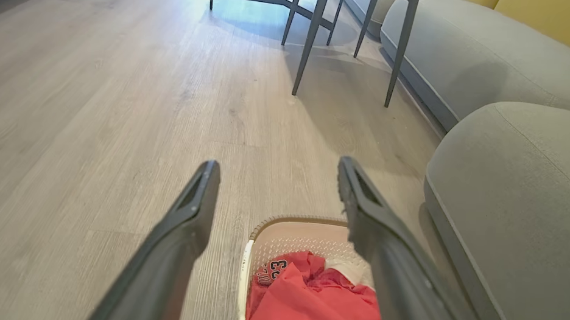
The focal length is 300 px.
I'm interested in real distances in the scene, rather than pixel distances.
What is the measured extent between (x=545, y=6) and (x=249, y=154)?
1642 mm

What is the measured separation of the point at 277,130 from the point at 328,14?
120.9cm

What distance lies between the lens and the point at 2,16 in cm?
115.1

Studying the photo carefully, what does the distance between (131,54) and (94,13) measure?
446 mm

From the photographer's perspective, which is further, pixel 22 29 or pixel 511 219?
pixel 22 29

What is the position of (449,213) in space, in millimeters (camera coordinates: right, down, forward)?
(347, 112, 635)

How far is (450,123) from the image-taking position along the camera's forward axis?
102.6 centimetres

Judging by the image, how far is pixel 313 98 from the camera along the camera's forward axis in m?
1.125

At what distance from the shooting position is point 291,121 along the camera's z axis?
0.993 meters

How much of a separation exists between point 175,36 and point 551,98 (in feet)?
4.493

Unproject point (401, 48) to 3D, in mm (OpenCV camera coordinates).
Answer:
(438, -418, 1072)

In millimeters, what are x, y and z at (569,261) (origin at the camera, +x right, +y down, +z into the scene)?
(398, 144, 411)

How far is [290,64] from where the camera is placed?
4.258 ft

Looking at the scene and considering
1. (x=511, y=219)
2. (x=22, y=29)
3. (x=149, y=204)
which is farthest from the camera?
(x=22, y=29)

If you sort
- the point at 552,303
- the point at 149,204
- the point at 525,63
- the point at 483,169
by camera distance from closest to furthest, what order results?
1. the point at 552,303
2. the point at 483,169
3. the point at 149,204
4. the point at 525,63

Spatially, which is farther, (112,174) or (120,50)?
(120,50)

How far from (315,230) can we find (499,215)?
32.2cm

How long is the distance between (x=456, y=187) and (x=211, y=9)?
1552mm

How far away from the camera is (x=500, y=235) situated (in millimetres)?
515

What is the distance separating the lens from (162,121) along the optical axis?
0.874 meters

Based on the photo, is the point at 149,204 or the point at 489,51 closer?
the point at 149,204

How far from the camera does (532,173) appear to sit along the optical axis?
1.602 ft

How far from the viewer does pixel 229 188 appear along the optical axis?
29.14 inches
